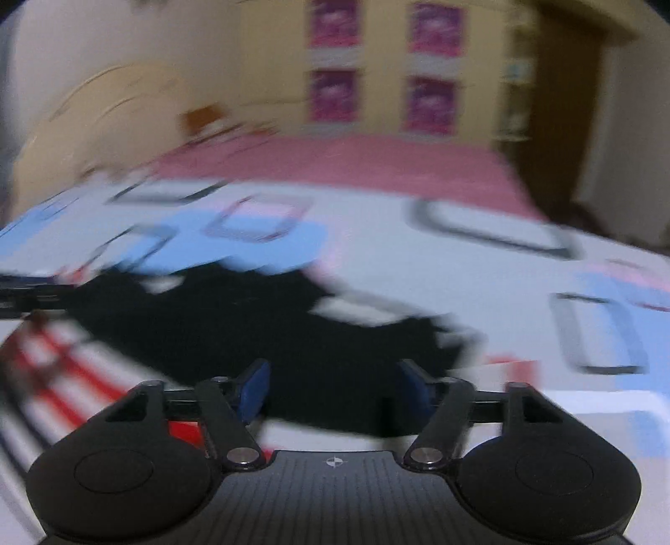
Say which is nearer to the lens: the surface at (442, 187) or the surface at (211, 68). The surface at (442, 187) is closer.
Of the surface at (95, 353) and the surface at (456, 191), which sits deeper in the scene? The surface at (456, 191) is the more distant one.
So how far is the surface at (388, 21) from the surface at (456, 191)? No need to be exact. roughly 1724 mm
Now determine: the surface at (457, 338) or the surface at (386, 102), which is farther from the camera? The surface at (386, 102), it's more distant.
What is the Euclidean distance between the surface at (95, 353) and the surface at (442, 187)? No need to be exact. 1212 mm or so.
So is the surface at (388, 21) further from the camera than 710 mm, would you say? Yes.
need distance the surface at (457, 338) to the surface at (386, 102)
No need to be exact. Roughly 2425 mm.
